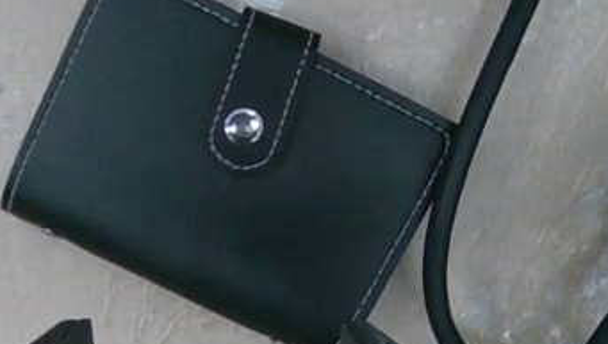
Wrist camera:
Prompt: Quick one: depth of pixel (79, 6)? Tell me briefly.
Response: It's 219 millimeters away.

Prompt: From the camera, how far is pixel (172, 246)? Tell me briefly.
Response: It's roughly 206 millimeters from the lens.

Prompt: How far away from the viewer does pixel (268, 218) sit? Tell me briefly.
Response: 205 millimeters from the camera.

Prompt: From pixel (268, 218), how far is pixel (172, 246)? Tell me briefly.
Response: My estimate is 27 millimeters.

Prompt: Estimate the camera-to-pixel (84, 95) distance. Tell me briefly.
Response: Around 201 millimeters.

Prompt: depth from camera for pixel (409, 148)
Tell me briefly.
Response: Around 205 millimeters.

